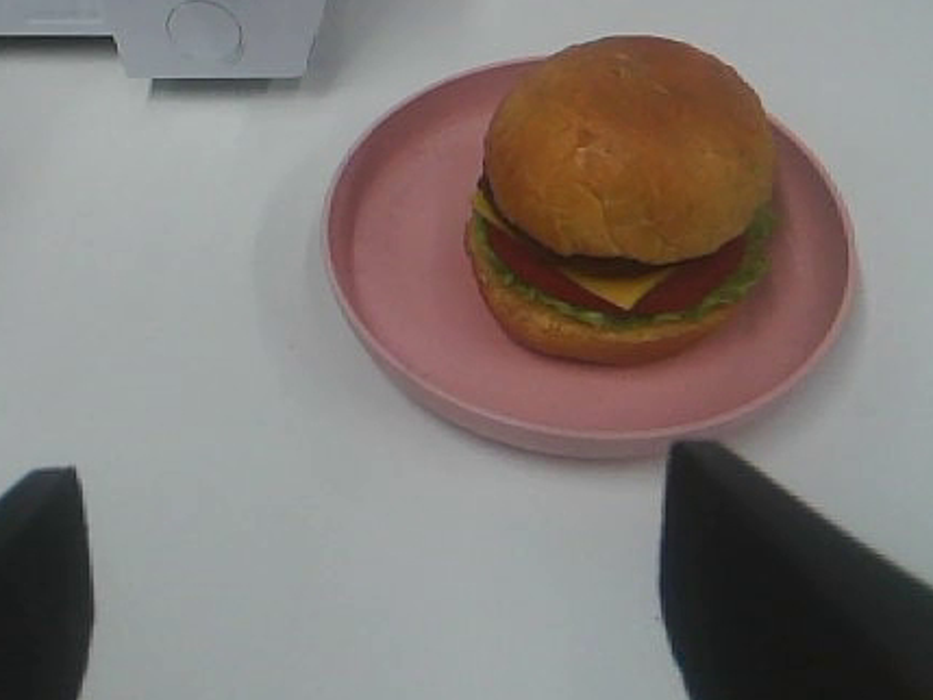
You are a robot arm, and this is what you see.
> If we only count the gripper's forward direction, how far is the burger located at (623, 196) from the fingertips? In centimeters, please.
Approx. 24.9 centimeters.
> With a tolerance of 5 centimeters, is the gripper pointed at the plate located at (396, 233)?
no
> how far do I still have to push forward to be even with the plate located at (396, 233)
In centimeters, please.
The plate located at (396, 233) is 34.2 centimeters ahead.
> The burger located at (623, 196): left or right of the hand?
Right, I think.
